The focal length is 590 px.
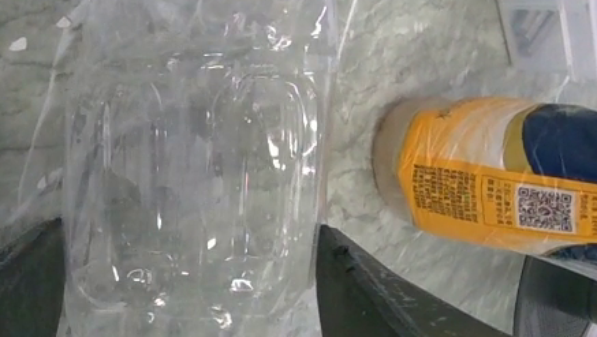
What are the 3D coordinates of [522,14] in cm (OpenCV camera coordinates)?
(11.0, -7.7, 30.9)

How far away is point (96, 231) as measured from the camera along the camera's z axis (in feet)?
0.533

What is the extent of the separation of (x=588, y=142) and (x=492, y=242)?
5.6cm

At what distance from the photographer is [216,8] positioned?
0.578 ft

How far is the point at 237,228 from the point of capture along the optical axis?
193 millimetres

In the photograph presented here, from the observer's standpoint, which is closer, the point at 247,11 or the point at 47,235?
the point at 47,235

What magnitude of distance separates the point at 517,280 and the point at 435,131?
0.740 ft

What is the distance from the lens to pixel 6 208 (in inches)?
5.70

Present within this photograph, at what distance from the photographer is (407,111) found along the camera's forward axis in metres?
0.249

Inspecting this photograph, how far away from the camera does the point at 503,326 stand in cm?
41.7

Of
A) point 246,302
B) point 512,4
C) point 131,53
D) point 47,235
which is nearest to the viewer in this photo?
point 47,235

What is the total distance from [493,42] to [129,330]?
23.8 cm

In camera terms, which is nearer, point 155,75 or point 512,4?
point 155,75

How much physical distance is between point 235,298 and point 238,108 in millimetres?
65

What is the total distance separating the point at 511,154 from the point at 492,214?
0.025 m

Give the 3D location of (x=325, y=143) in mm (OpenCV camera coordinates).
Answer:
(9, -9, 226)

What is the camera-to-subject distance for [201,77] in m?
0.172

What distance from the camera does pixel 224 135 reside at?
0.182m

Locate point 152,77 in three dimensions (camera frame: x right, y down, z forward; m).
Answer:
(-0.041, -0.026, 0.163)

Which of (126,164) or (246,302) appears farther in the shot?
(246,302)

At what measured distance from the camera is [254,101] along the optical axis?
188 millimetres

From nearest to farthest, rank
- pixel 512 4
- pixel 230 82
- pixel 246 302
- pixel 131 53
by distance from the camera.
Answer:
pixel 131 53 → pixel 230 82 → pixel 246 302 → pixel 512 4

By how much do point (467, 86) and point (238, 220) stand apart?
168 mm
